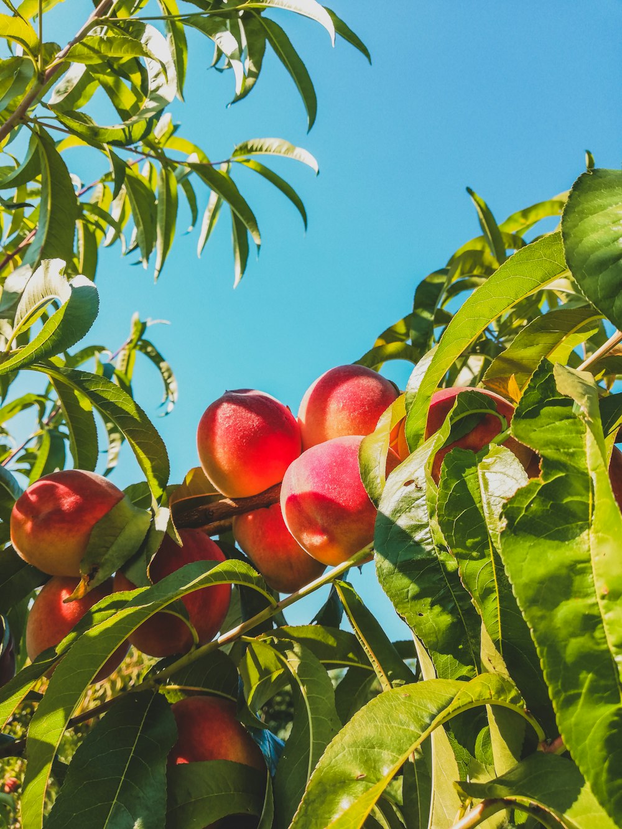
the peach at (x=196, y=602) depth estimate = 667 millimetres
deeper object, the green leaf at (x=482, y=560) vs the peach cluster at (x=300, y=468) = The peach cluster
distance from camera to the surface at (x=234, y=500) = 703 millimetres
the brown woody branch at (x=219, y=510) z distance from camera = 708 millimetres
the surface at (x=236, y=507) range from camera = 705 millimetres
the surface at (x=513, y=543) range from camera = 423 millimetres
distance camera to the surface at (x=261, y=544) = 690 millimetres
